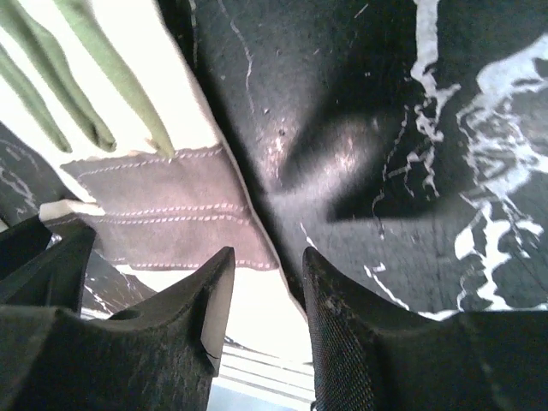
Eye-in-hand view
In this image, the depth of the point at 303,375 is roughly 28 cm.
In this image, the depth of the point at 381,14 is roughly 10 cm.
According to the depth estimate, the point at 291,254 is 18 cm from the camera.
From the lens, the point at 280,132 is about 13 cm away.
